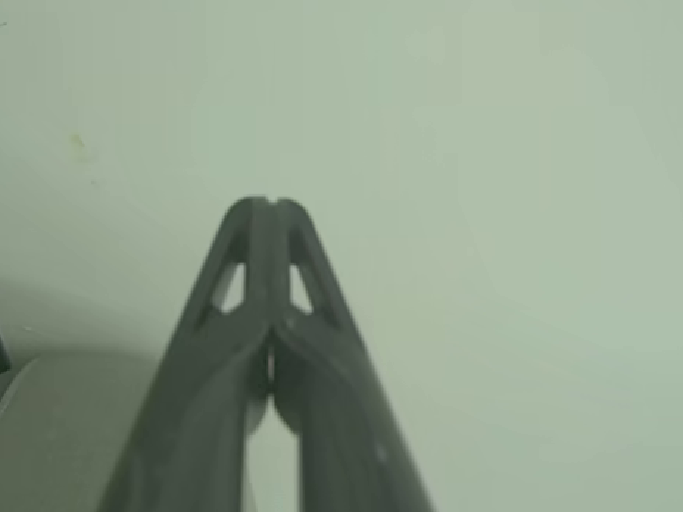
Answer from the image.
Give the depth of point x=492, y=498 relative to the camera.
Point x=492, y=498 sits about 0.930 m away.

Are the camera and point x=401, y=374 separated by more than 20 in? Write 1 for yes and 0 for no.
1

